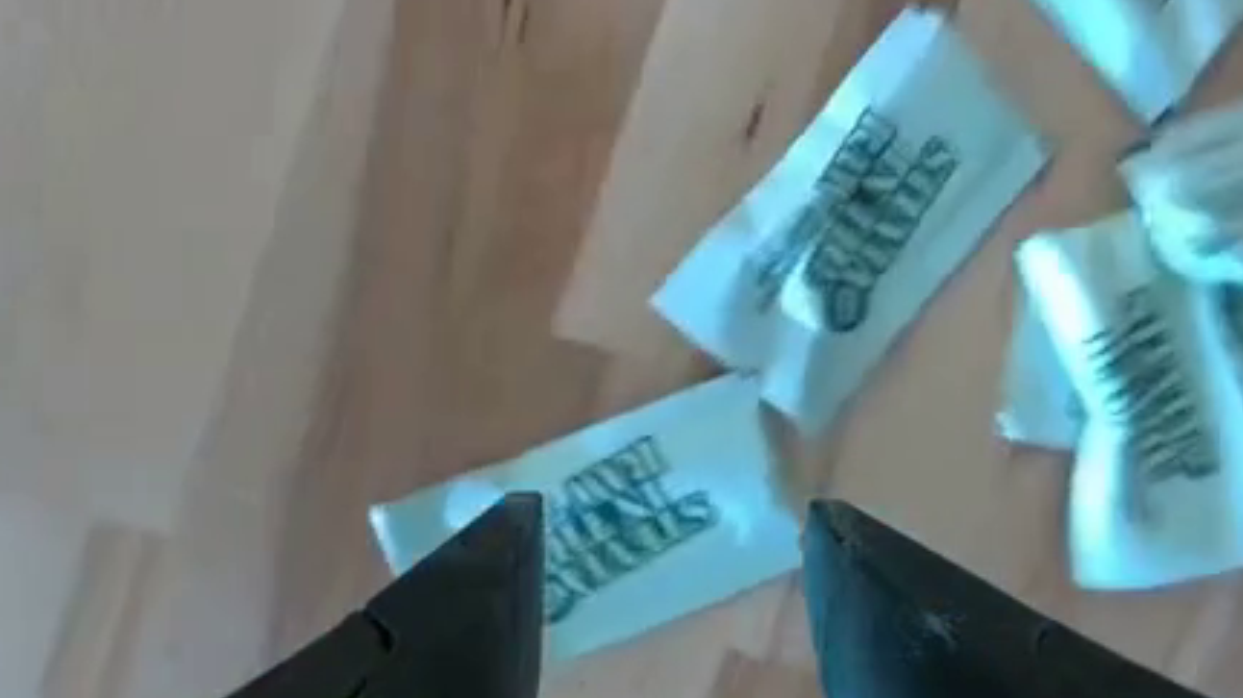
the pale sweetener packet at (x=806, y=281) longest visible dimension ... 6.0 centimeters
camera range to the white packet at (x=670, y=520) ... 14.8 centimeters
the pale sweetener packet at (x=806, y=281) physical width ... 3.3 centimeters
